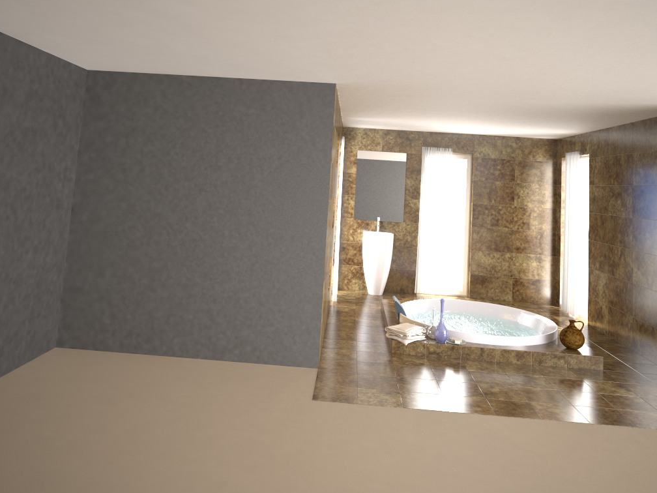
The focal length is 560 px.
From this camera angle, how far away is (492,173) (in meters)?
8.73

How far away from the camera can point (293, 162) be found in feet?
16.5

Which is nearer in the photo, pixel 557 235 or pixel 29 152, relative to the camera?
pixel 29 152

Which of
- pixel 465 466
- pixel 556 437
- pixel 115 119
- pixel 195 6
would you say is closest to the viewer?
pixel 195 6

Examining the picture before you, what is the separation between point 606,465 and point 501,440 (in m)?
0.61

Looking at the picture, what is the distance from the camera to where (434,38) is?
3233 mm

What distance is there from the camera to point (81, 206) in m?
5.17

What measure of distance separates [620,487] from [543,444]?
1.80 feet

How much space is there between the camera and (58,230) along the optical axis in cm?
501

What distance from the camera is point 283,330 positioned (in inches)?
205

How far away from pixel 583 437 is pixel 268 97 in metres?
3.53

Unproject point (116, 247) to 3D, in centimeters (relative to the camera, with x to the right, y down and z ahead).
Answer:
(-191, 0, 519)

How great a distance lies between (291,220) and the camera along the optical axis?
510 cm

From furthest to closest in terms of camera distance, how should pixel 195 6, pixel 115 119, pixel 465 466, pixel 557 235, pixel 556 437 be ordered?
pixel 557 235 → pixel 115 119 → pixel 556 437 → pixel 465 466 → pixel 195 6

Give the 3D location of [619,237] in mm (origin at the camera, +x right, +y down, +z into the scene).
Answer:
(3390, -117, 6715)

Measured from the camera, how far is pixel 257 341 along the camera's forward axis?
522cm

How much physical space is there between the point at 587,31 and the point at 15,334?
15.1ft

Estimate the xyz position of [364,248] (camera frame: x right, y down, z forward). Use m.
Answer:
(0.53, 0.01, 8.63)

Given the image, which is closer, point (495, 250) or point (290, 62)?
point (290, 62)

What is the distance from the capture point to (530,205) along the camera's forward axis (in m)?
8.75

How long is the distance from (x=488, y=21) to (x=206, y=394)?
3280 millimetres

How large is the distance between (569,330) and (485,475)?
2.76 m

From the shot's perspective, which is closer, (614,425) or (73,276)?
(614,425)
